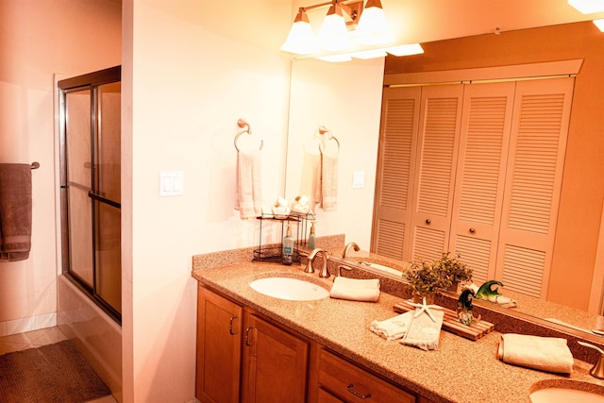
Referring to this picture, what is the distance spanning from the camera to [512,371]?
1.25 meters

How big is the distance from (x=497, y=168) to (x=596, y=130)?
0.33 m

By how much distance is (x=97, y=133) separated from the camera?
8.27 feet

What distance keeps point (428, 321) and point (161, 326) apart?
1268 mm

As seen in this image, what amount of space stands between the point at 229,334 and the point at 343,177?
972mm

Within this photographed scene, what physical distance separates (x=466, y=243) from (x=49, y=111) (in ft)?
9.64

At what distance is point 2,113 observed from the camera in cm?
281

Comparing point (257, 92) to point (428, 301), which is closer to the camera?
point (428, 301)

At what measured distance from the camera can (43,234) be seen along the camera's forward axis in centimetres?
307

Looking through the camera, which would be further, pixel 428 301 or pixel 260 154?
pixel 260 154

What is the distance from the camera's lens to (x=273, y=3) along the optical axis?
217cm

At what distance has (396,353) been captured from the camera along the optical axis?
132 centimetres

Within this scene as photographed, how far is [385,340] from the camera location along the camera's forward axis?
1.41 m

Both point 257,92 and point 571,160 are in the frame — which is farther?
point 257,92

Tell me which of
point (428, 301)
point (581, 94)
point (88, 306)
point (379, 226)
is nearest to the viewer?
point (581, 94)

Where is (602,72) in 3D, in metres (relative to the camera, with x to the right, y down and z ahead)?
(0.97, -0.42, 1.33)

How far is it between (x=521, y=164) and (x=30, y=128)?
10.1 feet

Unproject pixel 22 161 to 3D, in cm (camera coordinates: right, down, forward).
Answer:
(-198, -28, 291)

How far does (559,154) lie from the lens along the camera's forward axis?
1.39 m

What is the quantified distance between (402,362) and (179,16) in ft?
5.53

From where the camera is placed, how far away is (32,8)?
113 inches

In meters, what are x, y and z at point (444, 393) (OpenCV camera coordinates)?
(0.39, 0.52, 1.11)

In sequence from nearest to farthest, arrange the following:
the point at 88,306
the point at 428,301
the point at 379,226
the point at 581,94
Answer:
the point at 581,94
the point at 428,301
the point at 379,226
the point at 88,306
